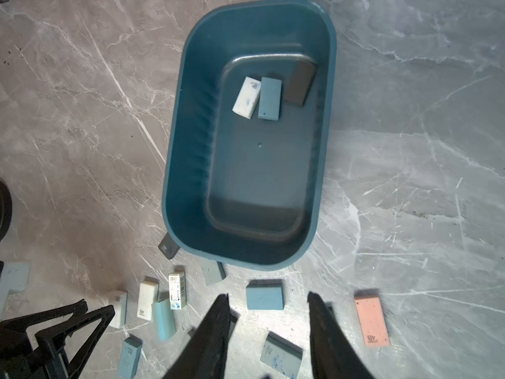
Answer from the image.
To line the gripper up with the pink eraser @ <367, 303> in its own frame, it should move 0.102 metres to the right and 0.115 metres down.
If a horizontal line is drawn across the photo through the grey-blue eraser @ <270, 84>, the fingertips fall below it.
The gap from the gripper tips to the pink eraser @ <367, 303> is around 0.176 metres.
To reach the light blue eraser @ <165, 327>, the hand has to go left.
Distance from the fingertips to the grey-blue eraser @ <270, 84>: 0.232 metres.
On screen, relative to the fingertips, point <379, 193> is higher.
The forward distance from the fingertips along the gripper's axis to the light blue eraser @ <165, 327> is 0.108 metres.
